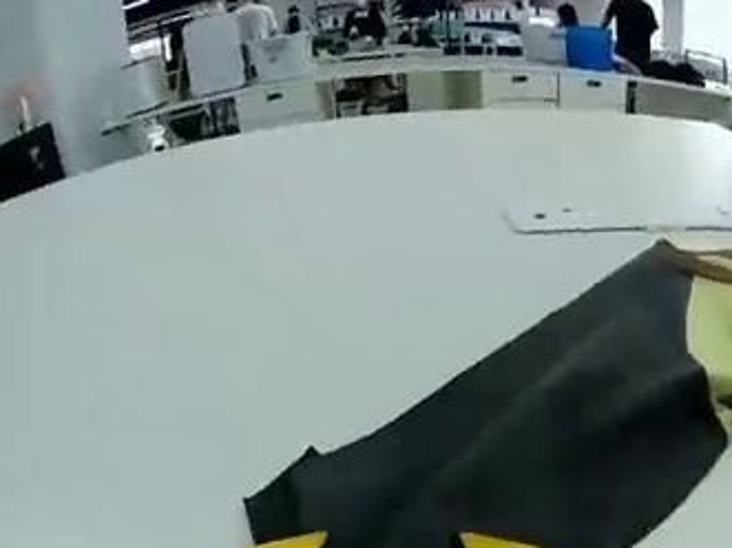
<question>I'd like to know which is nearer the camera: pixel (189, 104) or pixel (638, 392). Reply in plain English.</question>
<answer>Of pixel (189, 104) and pixel (638, 392), nearest the camera position is pixel (638, 392).</answer>
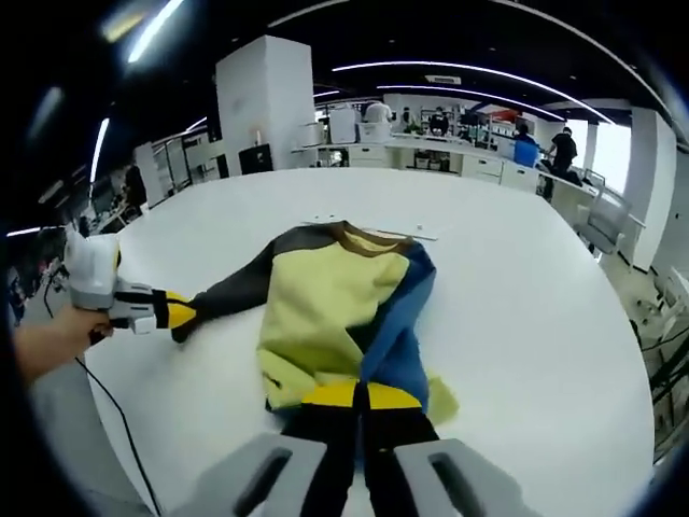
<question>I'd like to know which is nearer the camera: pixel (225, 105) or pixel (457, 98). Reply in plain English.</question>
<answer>Of pixel (225, 105) and pixel (457, 98), nearest the camera position is pixel (225, 105).</answer>
